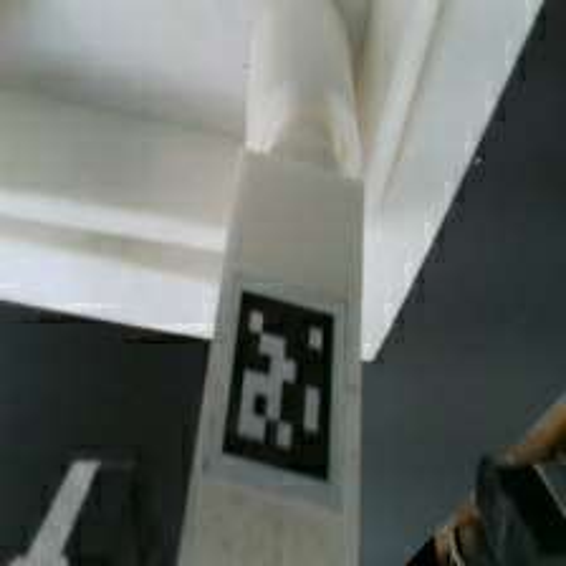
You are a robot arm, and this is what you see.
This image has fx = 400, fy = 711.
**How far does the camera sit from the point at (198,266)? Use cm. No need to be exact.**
14 centimeters

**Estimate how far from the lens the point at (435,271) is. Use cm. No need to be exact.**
19 centimeters

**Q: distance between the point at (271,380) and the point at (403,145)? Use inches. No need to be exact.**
2 inches

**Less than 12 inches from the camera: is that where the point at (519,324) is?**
yes

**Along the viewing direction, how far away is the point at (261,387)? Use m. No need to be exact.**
0.08 meters

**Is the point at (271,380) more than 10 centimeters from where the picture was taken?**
no

